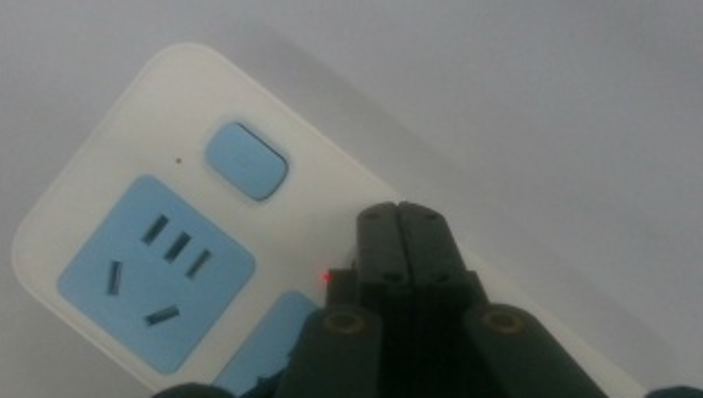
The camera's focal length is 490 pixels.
Q1. How far does the blue rocker switch seen at (245, 162) sit from the surface at (258, 276)?
A1. 0.025 m

Q2. Along the viewing direction, how far away is the surface at (218, 285)?
A2. 0.107 m

Q3. Estimate the distance from the camera to the blue rocker switch seen at (245, 162).
A3. 0.106 m

Q4. What's the straight distance from the surface at (415, 168) over to the surface at (66, 103)?
A4. 0.101 m

Q5. How far away from the viewer does the surface at (545, 141) sit?
A5. 0.140 m

